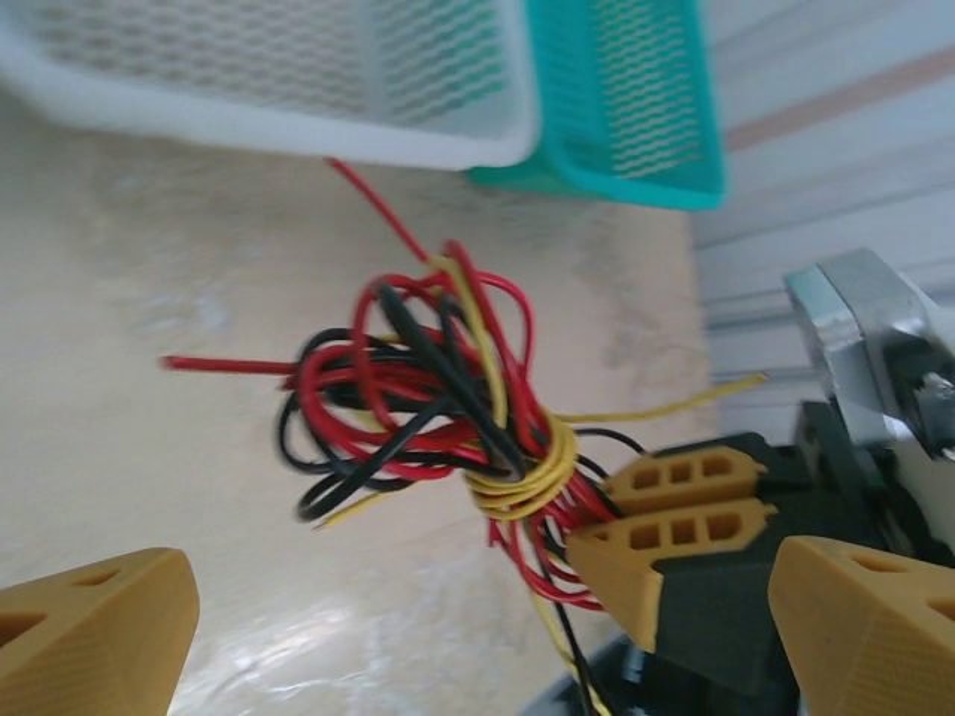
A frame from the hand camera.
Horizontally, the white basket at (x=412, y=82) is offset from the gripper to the left.
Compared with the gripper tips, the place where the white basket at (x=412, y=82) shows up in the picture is higher.
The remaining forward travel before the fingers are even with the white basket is 0.336 m.
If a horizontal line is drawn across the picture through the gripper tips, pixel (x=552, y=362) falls above it.
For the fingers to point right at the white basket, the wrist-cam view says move up.
